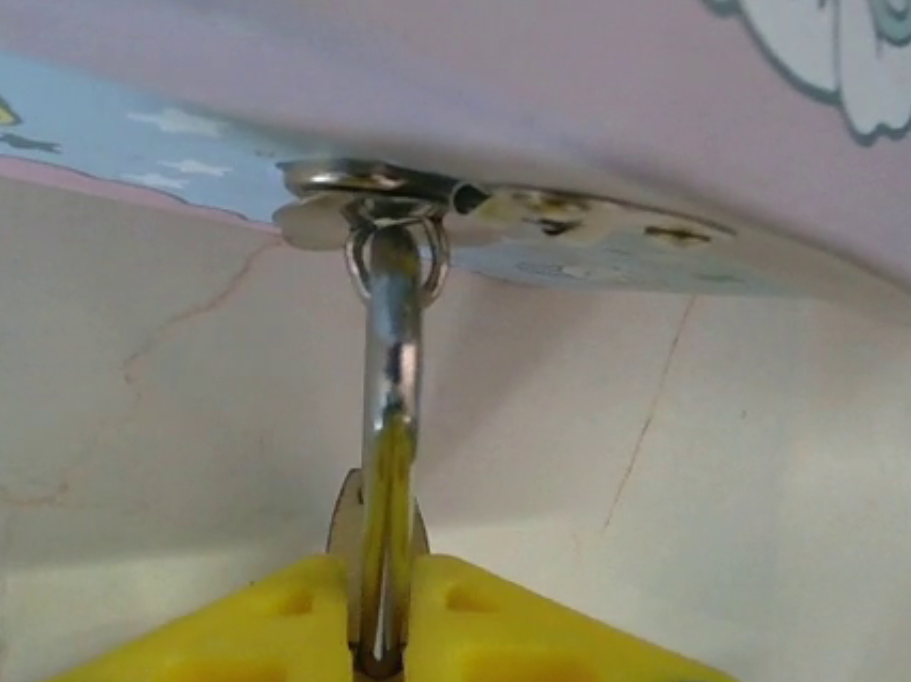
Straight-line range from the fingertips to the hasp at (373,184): 5 cm.
